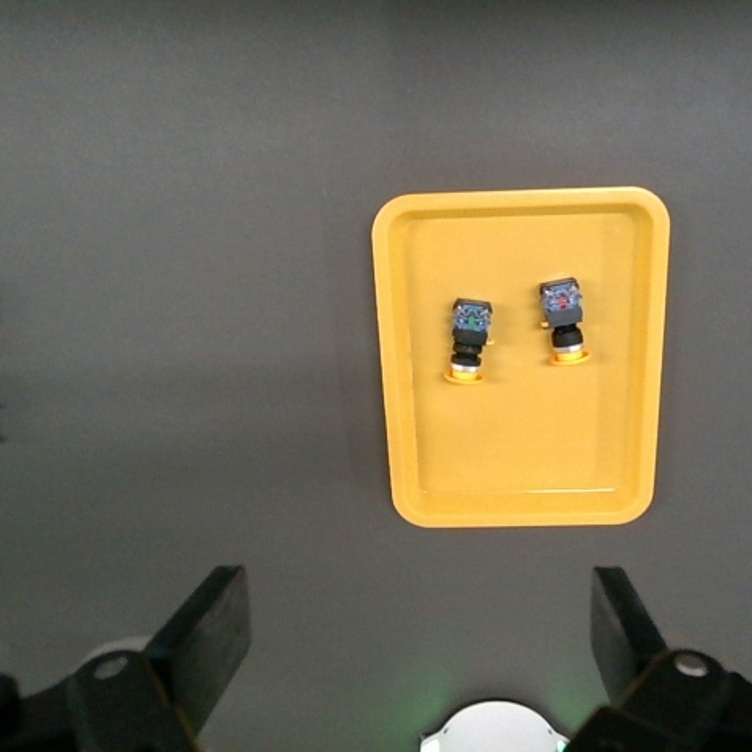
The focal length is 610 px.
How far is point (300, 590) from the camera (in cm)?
70.1
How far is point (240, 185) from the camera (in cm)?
57.6
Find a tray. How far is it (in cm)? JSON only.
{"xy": [523, 452], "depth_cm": 63.8}
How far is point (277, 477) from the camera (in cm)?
66.2
